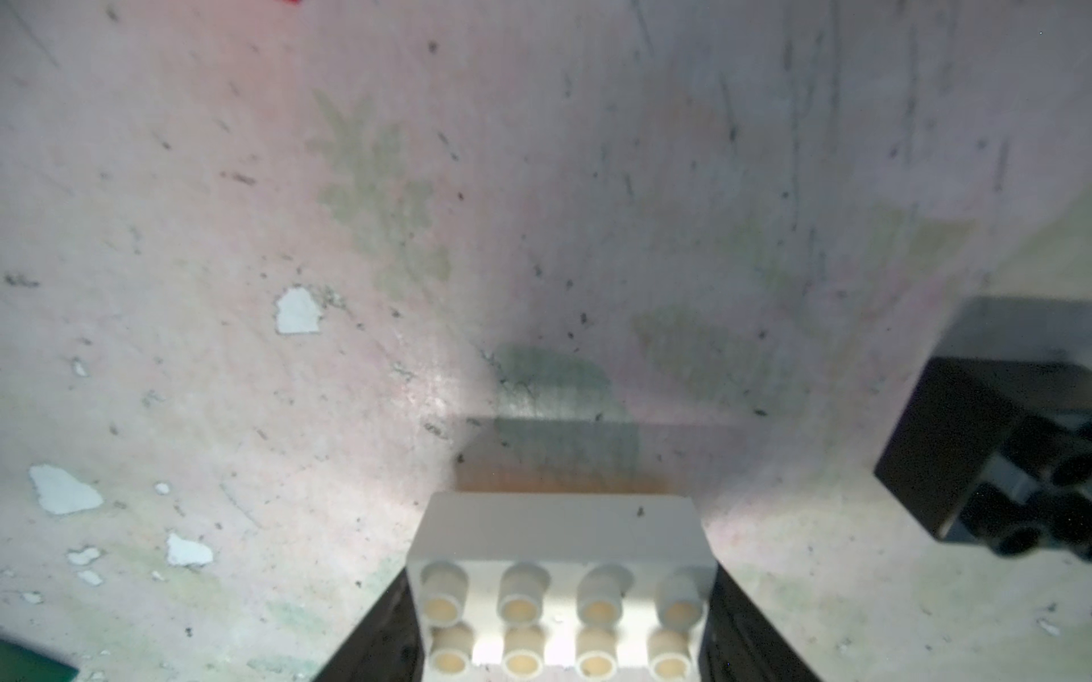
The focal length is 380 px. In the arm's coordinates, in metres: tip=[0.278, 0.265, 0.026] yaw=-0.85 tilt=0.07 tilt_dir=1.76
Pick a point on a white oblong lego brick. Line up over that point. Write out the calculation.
White oblong lego brick: at (441, 576)
Going straight down, the gripper lands at: (554, 570)
Gap right in the picture ≈ -0.022 m
Gap up in the picture ≈ 0.015 m
Picture right, in the arm's axes = (cos(yaw), sin(yaw)) = (cos(-0.85), sin(-0.85)) = (0.660, -0.751)
Picture up, in the arm's axes = (-sin(yaw), cos(yaw)) = (0.751, 0.660)
Move = gap right × picture right + gap up × picture up = -0.022 × (0.660, -0.751) + 0.015 × (0.751, 0.660) = (-0.003, 0.026) m
Target = tip + move = (0.278, 0.265) + (-0.003, 0.026) = (0.275, 0.291) m
Length of the move = √((-0.003)² + 0.026²) = 0.026 m
Lined up before the move (within 0.02 m)? 0.026 ≥ 0.02, so no
